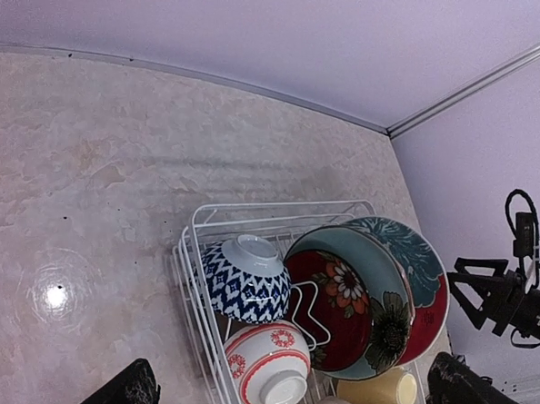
How far ahead, along the approach direction, is the rack seen at (275, 221) from the gripper fingers? 39.0 centimeters
Suppose you drive the end effector forward by 40 centimeters. Would you still come up short of the red floral plate seen at (342, 304)? Yes or no? No
Please say if the rack seen at (275, 221) is on the left or right of the tool. Left
sideways offset the red floral plate seen at (342, 304) vs gripper 6.5 centimeters to the right
